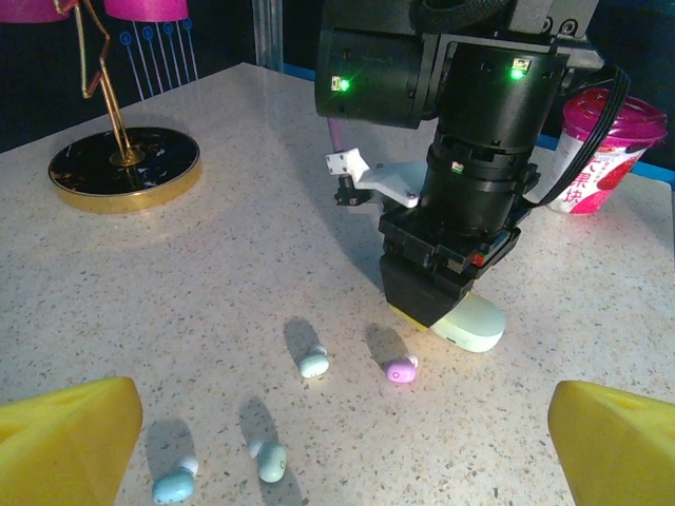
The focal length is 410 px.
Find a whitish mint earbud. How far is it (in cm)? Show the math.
Position in the image: (313, 365)
Edges: (302, 376), (326, 352)
Span in pixels = √((326 - 302)² + (376 - 352)²) = 34 px
Real span ≈ 2.3 cm
Distance from the camera = focal length × real span / span in pixels = 410 × 2.3 / 34 = 27.7 cm
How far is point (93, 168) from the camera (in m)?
0.430
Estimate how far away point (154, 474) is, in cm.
23.4
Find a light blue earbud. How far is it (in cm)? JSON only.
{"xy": [174, 486], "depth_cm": 21.7}
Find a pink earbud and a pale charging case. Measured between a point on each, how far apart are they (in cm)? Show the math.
Pink earbud: pixel (401, 369), depth ≈ 27.9 cm
Pale charging case: pixel (469, 326), depth ≈ 29.4 cm
Gap across the image ≈ 5.8 cm
Depth gap = 29.4 - 27.9 = 1.5 cm
Distance = √(gap across the image² + depth gap²) = √(5.8² + 1.5²) = 6.0 cm
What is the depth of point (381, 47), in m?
0.201
